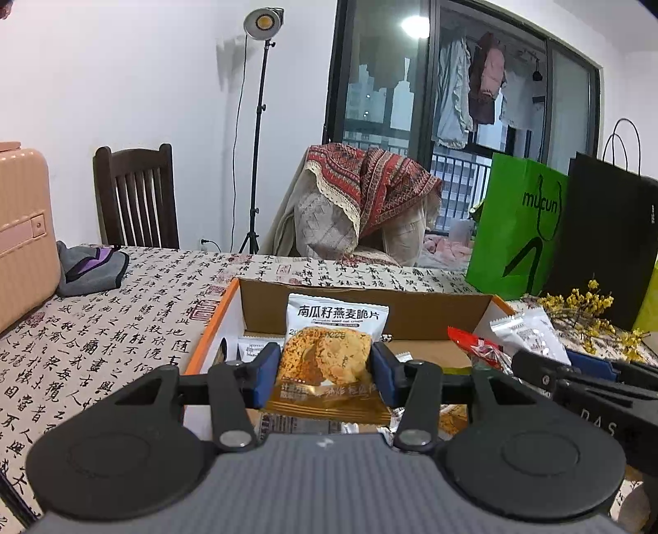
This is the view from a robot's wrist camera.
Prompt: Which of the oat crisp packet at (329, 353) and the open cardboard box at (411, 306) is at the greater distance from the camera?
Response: open cardboard box

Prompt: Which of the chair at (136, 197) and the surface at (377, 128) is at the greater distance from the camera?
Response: surface at (377, 128)

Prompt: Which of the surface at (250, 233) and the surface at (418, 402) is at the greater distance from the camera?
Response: surface at (250, 233)

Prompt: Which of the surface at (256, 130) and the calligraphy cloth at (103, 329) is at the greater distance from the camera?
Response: surface at (256, 130)

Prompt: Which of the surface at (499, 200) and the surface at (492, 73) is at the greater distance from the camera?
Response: surface at (492, 73)

